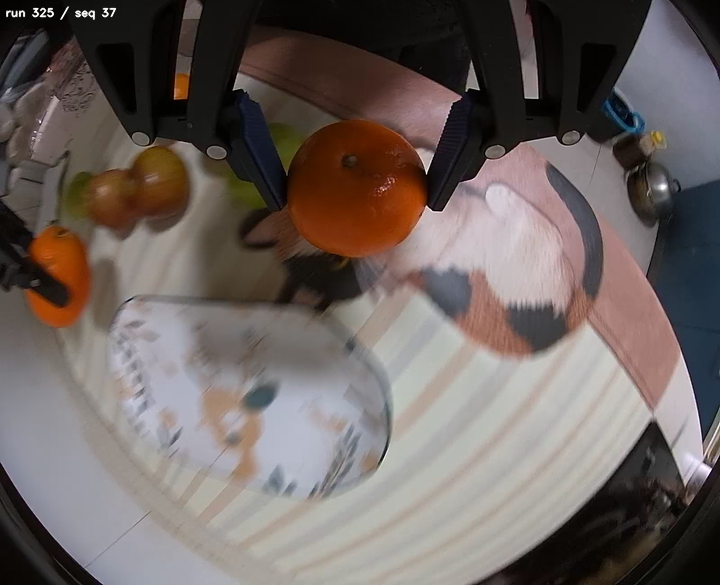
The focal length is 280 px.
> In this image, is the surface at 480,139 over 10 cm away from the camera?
No
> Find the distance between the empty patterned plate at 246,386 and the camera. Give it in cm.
19.6 cm
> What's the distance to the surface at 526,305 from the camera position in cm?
18.1 cm
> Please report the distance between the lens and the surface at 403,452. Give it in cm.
19.1 cm
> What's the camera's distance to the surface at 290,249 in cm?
19.9 cm
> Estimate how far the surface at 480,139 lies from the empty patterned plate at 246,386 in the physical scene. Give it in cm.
21.8 cm
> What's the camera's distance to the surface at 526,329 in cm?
18.1 cm
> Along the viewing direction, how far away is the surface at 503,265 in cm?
18.3 cm
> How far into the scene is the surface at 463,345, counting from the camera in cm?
18.7 cm
